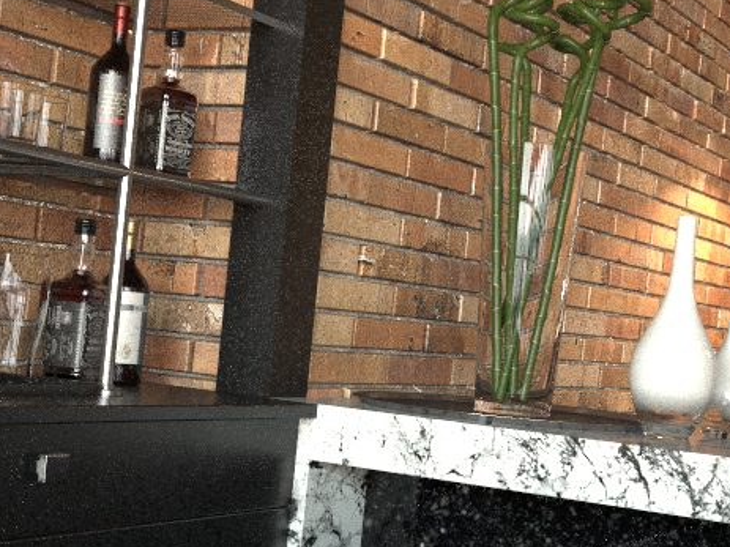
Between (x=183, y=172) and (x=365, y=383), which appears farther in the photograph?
(x=365, y=383)

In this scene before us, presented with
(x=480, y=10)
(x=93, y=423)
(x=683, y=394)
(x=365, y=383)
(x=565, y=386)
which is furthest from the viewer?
(x=565, y=386)

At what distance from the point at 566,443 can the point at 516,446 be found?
91 mm

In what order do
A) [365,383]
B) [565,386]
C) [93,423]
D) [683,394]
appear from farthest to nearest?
[565,386] → [365,383] → [683,394] → [93,423]

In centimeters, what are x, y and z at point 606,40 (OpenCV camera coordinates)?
(44, -43, 255)

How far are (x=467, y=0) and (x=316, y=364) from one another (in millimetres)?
930

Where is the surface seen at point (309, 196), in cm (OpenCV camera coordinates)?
(-10, -14, 263)

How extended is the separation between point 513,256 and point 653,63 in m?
1.64

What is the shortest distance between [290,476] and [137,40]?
0.79 m

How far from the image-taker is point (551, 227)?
8.60 feet

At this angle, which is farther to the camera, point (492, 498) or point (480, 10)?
point (480, 10)

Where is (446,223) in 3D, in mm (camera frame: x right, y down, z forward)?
(183, -112, 3108)

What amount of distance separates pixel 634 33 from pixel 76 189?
187 centimetres

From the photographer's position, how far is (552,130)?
3.52 m

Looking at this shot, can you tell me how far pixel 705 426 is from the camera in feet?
8.36

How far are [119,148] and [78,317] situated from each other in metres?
0.30

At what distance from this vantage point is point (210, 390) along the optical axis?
2.63 meters

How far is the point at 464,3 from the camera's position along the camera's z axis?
309 centimetres

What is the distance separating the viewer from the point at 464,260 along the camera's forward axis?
320 centimetres

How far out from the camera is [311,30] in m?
2.60

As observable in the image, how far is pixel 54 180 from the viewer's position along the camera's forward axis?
266 centimetres

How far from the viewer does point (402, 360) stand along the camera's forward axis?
2.97 metres

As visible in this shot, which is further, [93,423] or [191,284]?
[191,284]
